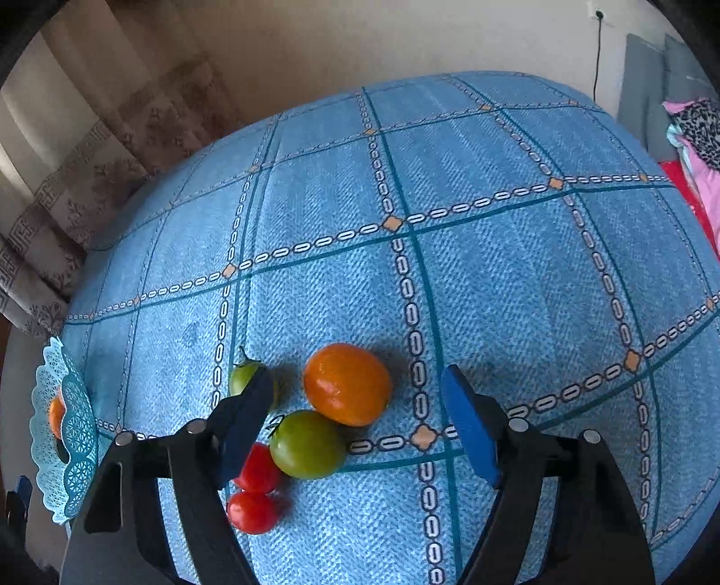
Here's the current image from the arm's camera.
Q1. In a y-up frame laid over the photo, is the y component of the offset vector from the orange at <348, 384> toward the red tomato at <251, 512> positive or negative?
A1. negative

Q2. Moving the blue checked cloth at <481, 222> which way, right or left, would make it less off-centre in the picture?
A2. left

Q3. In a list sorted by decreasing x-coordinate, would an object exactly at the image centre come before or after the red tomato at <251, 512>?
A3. before

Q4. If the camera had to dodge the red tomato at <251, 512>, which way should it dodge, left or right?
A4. right

